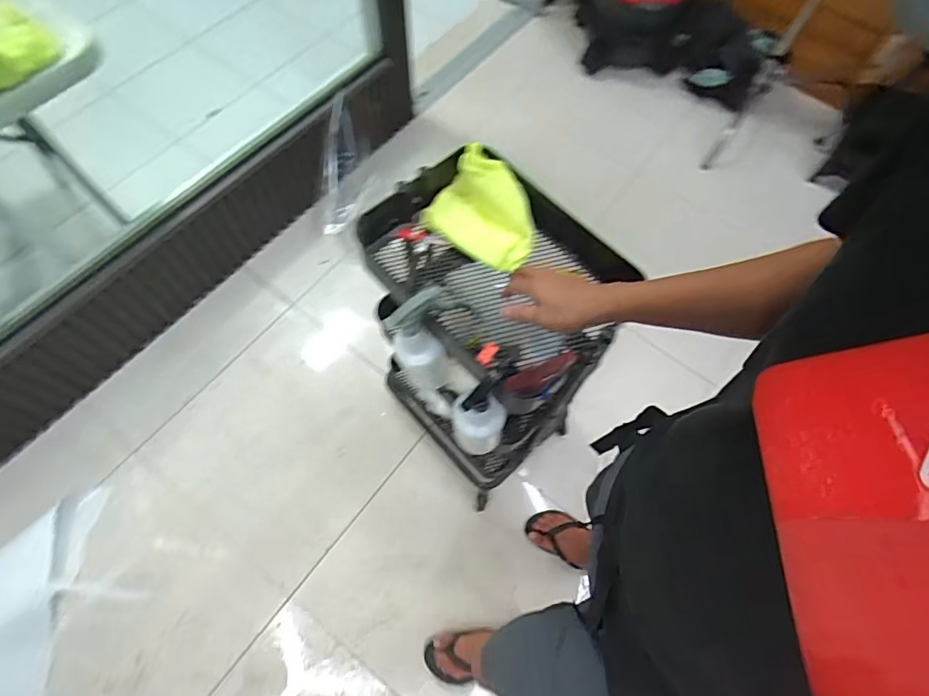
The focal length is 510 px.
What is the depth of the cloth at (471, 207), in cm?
88.3
